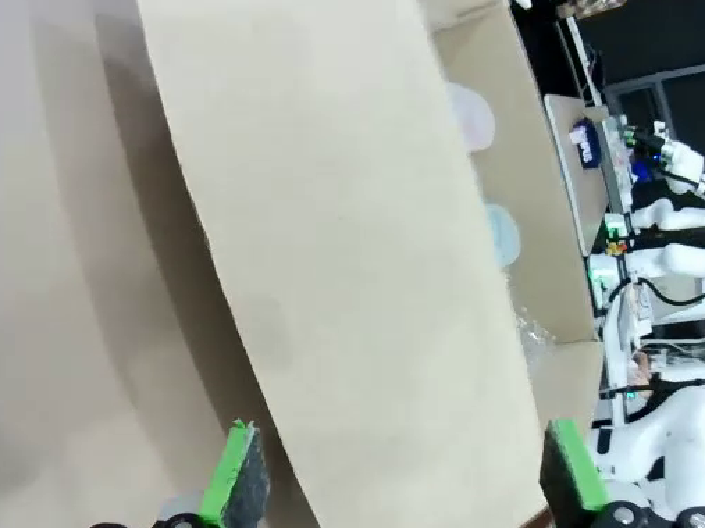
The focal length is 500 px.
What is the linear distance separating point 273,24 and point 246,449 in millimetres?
163

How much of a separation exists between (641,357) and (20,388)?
3.02 m

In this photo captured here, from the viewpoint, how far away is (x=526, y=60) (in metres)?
0.43

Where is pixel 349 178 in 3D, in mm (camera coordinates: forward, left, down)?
(204, 1, -35)

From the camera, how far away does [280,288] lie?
189mm

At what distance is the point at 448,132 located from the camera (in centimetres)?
22.6

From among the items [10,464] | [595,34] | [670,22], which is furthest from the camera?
[595,34]

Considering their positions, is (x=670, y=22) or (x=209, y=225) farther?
(x=670, y=22)

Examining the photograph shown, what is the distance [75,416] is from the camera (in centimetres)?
15.5

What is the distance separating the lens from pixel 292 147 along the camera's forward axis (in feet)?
0.64

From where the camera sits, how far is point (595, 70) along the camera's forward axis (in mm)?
3688

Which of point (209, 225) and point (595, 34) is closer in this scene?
point (209, 225)

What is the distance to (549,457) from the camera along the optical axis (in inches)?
4.81

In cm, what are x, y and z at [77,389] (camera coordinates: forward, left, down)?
(15.9, 9.9, 4.3)

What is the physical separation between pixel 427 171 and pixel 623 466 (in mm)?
800

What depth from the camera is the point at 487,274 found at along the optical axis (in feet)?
0.76

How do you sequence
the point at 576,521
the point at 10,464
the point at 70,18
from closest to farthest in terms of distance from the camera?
the point at 576,521
the point at 10,464
the point at 70,18

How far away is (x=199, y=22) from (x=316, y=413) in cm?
16.3

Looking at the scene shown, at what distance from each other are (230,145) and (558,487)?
159 mm

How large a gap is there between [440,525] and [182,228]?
183 mm

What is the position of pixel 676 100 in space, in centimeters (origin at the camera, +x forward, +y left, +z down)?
(357.8, -277.0, -147.2)

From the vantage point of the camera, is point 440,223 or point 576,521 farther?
point 440,223

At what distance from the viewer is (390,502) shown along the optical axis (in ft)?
0.67
